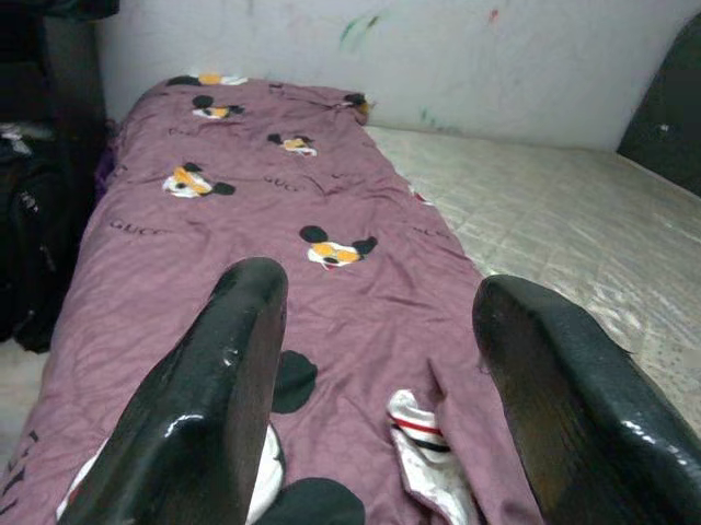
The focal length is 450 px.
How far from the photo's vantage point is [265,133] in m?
1.140

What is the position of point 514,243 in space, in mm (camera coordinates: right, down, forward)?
(346, -38, 959)

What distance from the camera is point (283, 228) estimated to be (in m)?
0.808

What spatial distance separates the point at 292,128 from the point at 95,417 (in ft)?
3.015

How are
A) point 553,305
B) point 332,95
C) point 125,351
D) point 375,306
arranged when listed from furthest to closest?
point 332,95 > point 375,306 > point 125,351 > point 553,305

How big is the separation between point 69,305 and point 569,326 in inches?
26.91

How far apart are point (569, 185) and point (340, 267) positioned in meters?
0.968

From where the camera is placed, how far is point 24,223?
929 millimetres

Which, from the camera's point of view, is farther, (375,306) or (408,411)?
(375,306)

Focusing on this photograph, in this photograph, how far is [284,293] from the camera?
98mm

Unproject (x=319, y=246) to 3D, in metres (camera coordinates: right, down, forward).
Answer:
(-0.059, -0.025, 0.782)

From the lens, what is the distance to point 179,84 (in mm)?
1241

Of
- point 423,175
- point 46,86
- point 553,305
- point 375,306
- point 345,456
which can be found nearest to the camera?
point 553,305

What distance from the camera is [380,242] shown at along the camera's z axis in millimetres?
821

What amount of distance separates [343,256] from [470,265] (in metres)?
0.239

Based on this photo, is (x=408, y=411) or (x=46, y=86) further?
(x=46, y=86)

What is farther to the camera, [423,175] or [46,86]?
[423,175]

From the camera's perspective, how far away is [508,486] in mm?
369

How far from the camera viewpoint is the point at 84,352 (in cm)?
52.0

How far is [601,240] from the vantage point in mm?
1068

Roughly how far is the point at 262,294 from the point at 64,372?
53.2 centimetres

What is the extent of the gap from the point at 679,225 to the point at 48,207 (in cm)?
162.4

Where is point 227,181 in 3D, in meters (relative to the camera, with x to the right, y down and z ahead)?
(-0.257, -0.163, 0.912)
